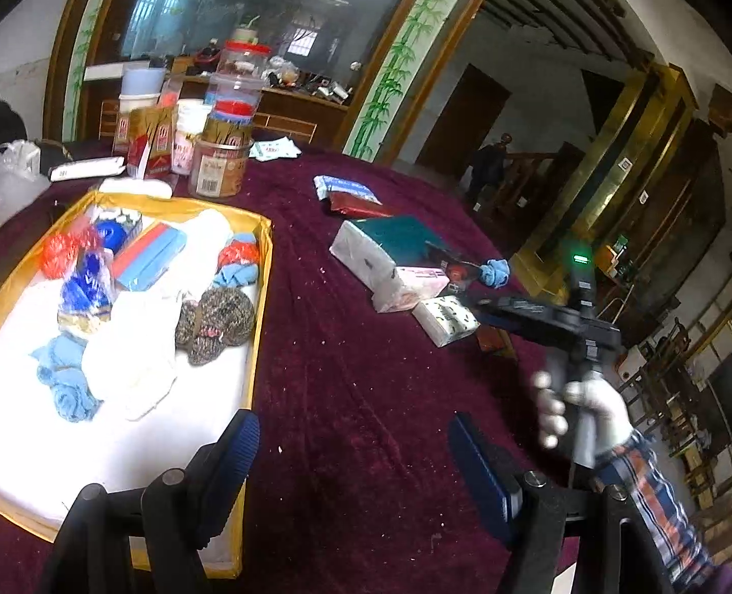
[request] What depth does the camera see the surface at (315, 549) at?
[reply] Approx. 14.4 cm
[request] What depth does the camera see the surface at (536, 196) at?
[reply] Approx. 310.6 cm
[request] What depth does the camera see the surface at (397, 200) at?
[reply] Approx. 66.8 cm
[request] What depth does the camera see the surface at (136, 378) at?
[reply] Approx. 15.8 cm
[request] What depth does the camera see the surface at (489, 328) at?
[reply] Approx. 39.9 cm
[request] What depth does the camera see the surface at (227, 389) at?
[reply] Approx. 20.2 cm
